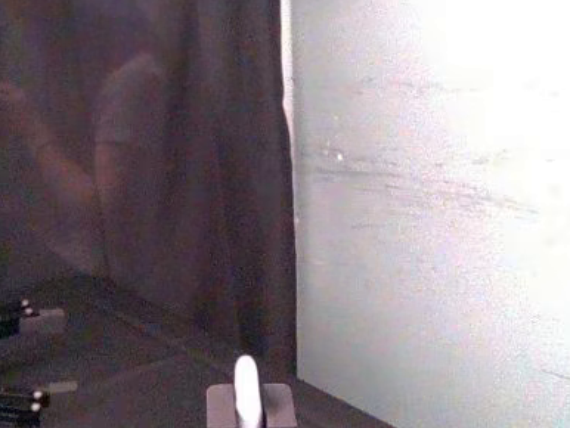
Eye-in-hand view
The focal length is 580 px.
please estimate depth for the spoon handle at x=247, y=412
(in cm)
14.7 centimeters
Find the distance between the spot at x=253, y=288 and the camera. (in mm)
961 millimeters
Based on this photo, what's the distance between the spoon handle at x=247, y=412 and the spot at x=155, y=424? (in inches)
16.1 inches
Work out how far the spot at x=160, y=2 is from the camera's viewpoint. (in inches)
32.5 inches
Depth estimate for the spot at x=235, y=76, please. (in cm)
88.7 centimeters
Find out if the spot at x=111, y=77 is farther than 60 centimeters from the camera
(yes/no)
Yes
